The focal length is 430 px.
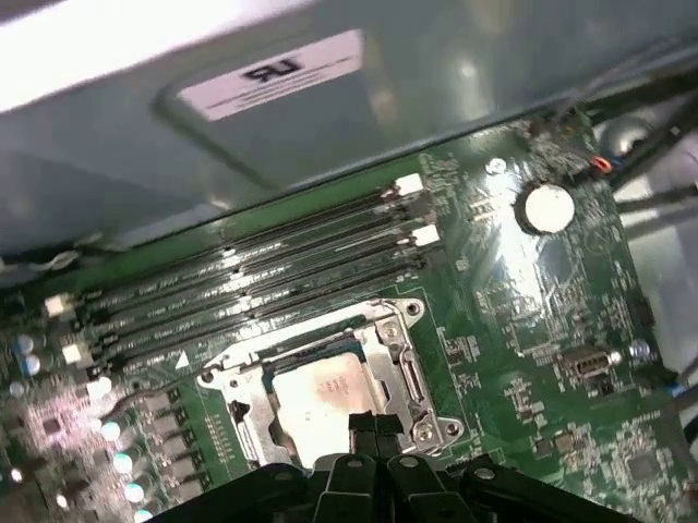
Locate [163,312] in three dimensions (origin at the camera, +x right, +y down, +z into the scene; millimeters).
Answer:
(-81, 20, 187)

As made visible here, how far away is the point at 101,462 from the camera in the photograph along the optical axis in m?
0.19

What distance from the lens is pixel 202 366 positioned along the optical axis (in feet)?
0.62

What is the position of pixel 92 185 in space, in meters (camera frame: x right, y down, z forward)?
(-0.061, -0.019, 0.101)

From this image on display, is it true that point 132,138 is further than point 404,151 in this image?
No

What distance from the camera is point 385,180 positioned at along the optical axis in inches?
7.16

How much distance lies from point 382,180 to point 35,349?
0.17 m

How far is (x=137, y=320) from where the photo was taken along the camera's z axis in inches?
7.35

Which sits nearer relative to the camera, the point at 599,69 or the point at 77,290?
the point at 599,69

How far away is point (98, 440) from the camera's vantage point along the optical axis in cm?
19.2

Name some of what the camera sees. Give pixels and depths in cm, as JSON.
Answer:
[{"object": "cpu", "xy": [319, 391], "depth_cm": 18.1}]

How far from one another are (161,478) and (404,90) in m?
0.19

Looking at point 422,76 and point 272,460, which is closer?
point 422,76

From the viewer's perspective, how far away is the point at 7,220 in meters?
0.11

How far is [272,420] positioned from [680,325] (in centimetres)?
19.2

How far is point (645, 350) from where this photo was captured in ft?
0.61

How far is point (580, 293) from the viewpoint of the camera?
0.610ft
